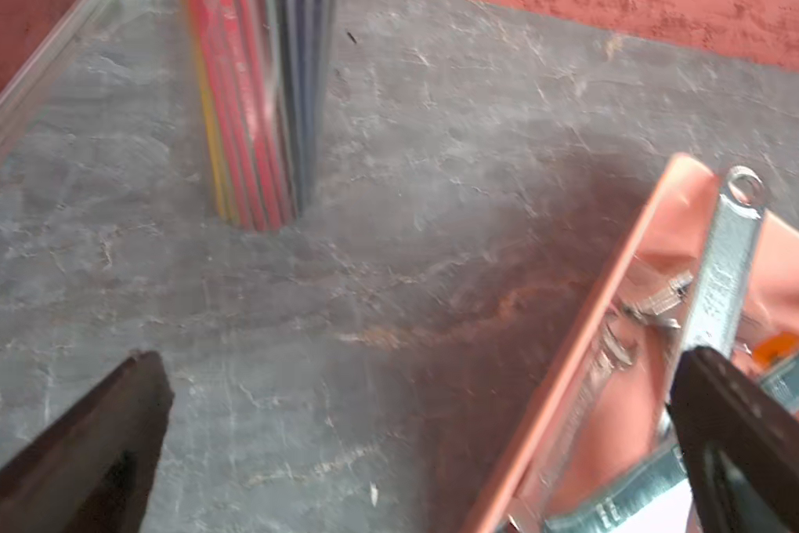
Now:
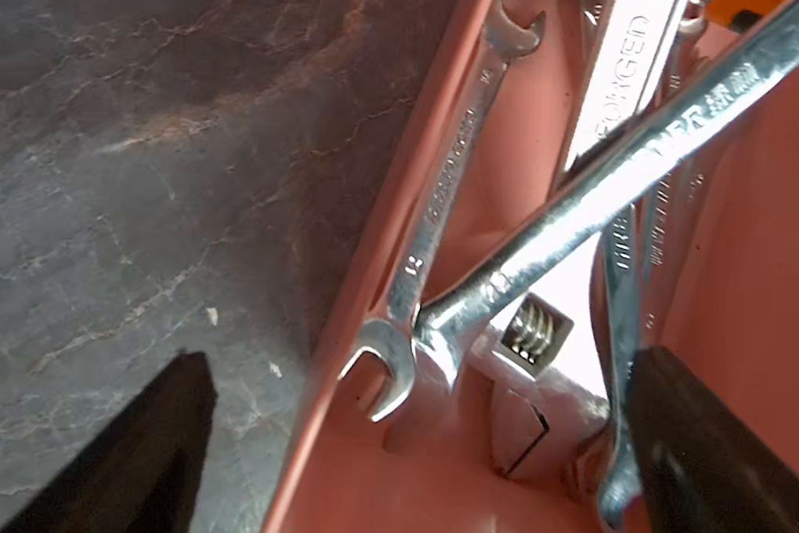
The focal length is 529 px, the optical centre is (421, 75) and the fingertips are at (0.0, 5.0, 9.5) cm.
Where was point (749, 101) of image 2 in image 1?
[789, 411]
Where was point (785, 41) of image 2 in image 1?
out of view
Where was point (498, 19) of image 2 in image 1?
[606, 337]
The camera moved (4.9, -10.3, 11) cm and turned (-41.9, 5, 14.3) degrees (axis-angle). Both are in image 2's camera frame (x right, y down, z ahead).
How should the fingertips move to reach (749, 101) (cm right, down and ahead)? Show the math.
In image 1: (789, 411)
Lens distortion: small, but non-square pixels can throw off triangulation
Depth by eye ≈ 16.1 cm
Right of the camera = (x - centre x) × depth / focal length = (749 - 421) × 16.1 / 529 = 10.0 cm
Down from the camera = (y - centre y) × depth / focal length = (101 - 75) × 16.1 / 529 = 0.8 cm
Offset = (right, down, depth) - fingertips = (10.0, 0.8, 16.1) - (0.0, 5.0, 9.5) = (10.0, -4.2, 6.6) cm
Would closing now pinch that exact spot? no
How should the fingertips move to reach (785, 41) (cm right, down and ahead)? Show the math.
In image 1: out of view, so can't triangulate
Depth by eye ≈ 15.8 cm
Right of the camera = (x - centre x) × depth / focal length = (785 - 421) × 15.8 / 529 = 10.9 cm
Down from the camera = (y - centre y) × depth / focal length = (41 - 75) × 15.8 / 529 = -1.0 cm
Offset = (right, down, depth) - fingertips = (10.9, -1.0, 15.8) - (0.0, 5.0, 9.5) = (10.9, -6.0, 6.3) cm
Would closing now pinch that exact spot? no
